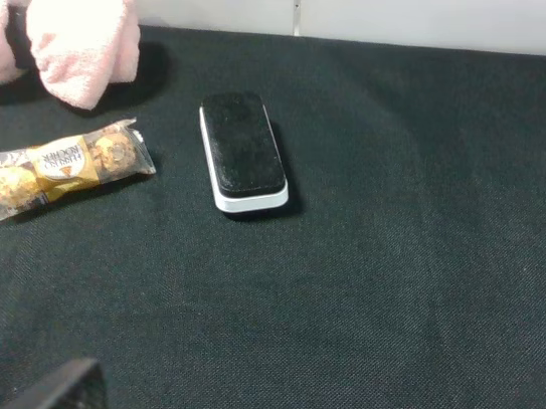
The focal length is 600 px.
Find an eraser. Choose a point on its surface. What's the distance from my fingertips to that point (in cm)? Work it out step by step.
Where the fingertips would meet: at (343, 401), depth: about 12.0 cm
Eraser: at (242, 151), depth: about 50.2 cm
Ahead = object depth - fingertip depth = 50.2 - 12.0 = 38.2 cm
Right of the fingertips: about -6.8 cm
Down from the fingertips: about -10.9 cm
Distance = sqrt(ahead^2 + right^2 + down^2) = sqrt(38.2^2 + (-6.8)^2 + (-10.9)^2) = 40.3 cm
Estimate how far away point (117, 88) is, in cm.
58.8
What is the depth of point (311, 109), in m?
0.59
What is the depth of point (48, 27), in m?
0.53
